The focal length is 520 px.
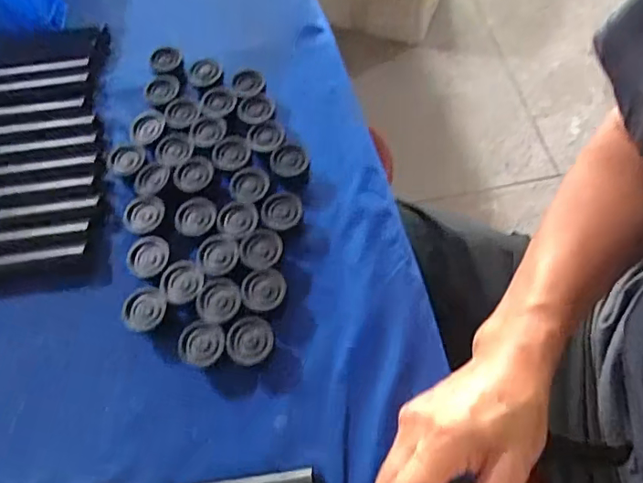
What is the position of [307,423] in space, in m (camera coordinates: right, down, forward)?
(-0.011, 0.137, 0.390)

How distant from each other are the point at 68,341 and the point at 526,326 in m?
0.355

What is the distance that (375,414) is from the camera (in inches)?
15.30

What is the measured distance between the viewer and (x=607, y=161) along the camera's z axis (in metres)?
0.390

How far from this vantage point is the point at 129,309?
41.3 centimetres

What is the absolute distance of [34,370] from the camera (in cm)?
41.6

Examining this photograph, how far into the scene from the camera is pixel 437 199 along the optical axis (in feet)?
4.149

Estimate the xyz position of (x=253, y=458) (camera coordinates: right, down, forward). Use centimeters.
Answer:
(-5.1, 16.2, 38.7)

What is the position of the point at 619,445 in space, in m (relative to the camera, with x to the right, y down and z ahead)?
(0.213, 0.146, 0.372)

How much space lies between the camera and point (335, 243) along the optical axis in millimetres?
455

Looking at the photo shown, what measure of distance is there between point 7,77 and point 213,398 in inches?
15.92

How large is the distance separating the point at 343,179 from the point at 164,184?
0.161 m

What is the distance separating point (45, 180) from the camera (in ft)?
1.586

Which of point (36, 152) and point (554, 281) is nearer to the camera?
point (554, 281)

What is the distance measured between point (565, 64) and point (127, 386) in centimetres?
145.4

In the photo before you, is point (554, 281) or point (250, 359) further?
point (250, 359)

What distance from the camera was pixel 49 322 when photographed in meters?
0.432

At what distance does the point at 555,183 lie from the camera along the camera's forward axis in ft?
4.060

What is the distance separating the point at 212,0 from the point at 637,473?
33.09 inches

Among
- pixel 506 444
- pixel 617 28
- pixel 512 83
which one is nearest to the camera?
pixel 506 444

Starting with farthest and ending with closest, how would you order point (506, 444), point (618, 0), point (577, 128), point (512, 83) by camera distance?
1. point (618, 0)
2. point (512, 83)
3. point (577, 128)
4. point (506, 444)

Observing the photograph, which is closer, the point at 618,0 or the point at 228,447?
the point at 228,447

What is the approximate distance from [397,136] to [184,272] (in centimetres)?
96.3
